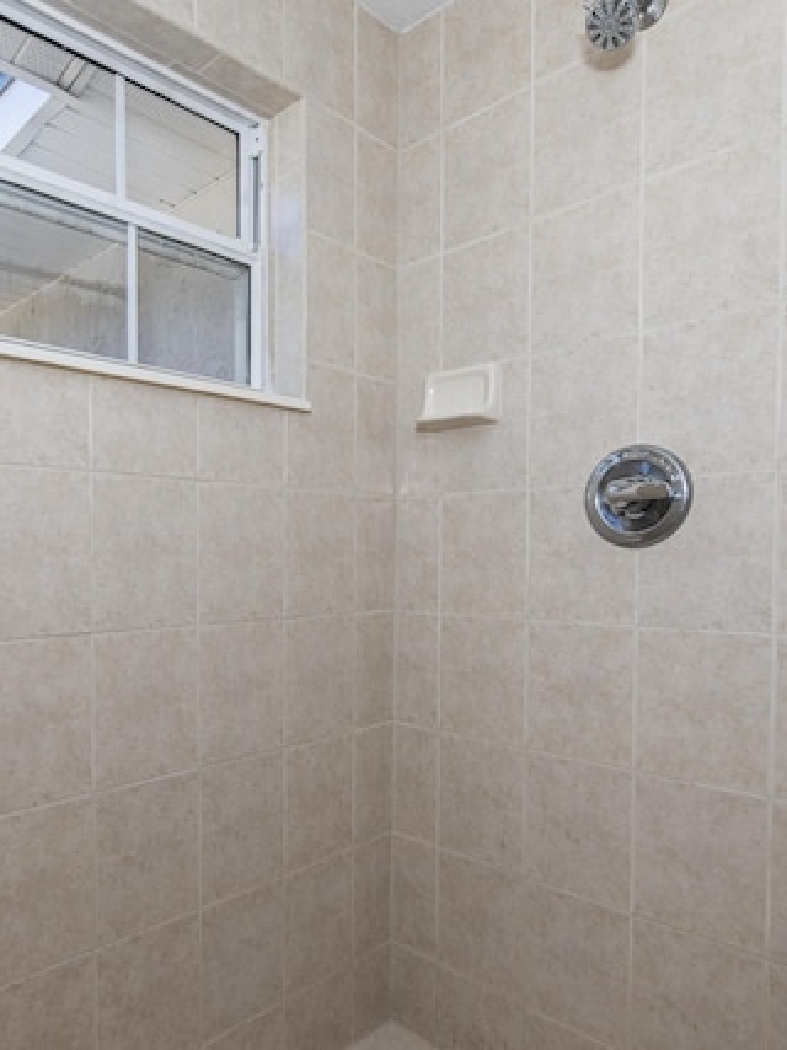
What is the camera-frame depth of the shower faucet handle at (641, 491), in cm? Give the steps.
Edge pixels: (604, 494), (671, 491)
True size parallel to the image plane ≈ 11.8 cm
Size in the image = √((671 - 604)² + (494 - 491)²) = 67 px
Focal length ≈ 710 px
Depth = focal length × true size / size in the image = 710 × 11.8 / 67 = 125.0 cm
